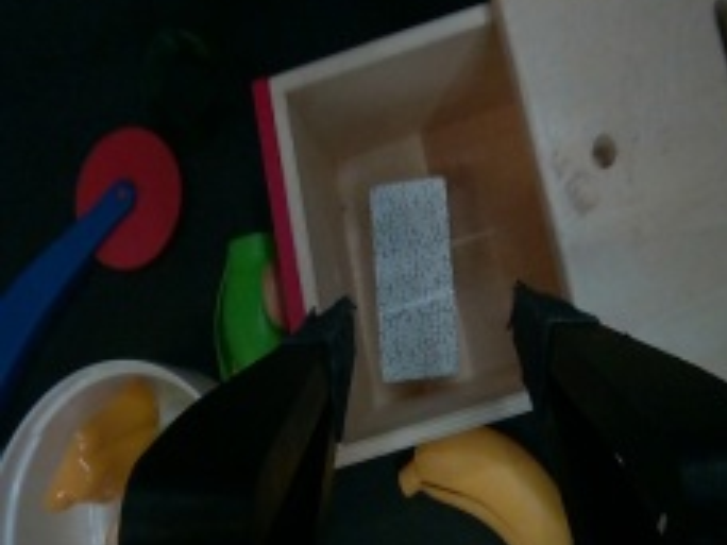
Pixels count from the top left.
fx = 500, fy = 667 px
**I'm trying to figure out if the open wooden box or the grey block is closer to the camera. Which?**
Going with the grey block.

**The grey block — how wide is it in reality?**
Roughly 3.5 cm.

